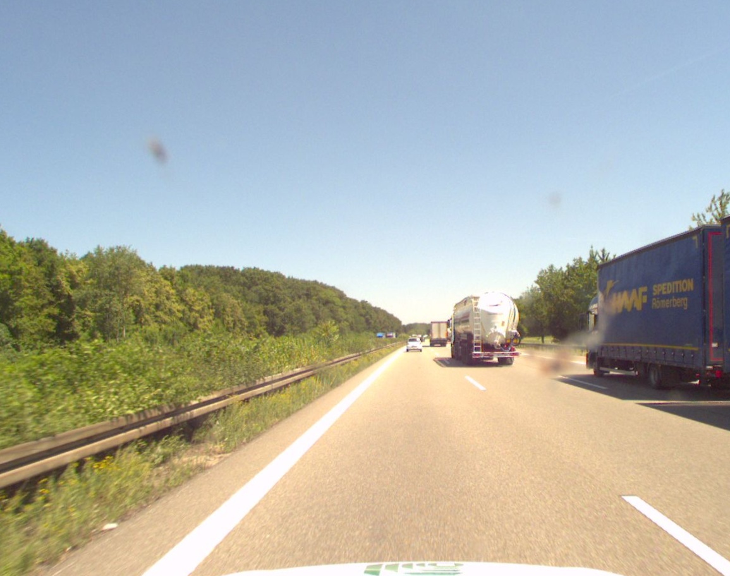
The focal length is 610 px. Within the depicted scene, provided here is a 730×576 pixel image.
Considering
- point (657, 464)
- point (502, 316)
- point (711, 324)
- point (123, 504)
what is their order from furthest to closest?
point (502, 316) > point (711, 324) > point (657, 464) > point (123, 504)

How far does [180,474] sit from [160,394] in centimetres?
127

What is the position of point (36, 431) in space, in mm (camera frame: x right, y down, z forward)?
(-2706, 1194, 5233)

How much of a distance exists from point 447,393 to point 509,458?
8790mm

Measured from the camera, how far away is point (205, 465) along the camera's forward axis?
292 inches

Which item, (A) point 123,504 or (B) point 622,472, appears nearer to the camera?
(A) point 123,504

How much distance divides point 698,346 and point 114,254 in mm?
50327

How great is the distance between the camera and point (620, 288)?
18.7 metres

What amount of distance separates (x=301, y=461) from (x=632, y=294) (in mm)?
13577

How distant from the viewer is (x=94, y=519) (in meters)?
5.06

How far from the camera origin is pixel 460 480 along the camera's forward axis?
20.3 ft

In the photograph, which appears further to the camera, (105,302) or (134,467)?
(105,302)

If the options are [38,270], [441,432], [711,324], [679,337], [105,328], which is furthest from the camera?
[38,270]

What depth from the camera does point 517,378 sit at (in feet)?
70.2

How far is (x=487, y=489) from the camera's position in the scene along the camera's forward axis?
19.0 feet

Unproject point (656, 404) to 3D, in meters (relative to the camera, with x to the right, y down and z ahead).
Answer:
(6.27, 2.48, 12.60)

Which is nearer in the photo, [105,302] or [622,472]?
[622,472]

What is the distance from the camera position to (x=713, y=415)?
10.7m

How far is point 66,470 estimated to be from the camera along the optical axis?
5757mm

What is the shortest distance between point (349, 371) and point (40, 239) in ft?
200

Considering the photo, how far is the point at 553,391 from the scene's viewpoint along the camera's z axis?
639 inches

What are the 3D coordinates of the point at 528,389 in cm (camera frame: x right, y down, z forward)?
(468, 287, 1697)

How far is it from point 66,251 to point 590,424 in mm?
77765
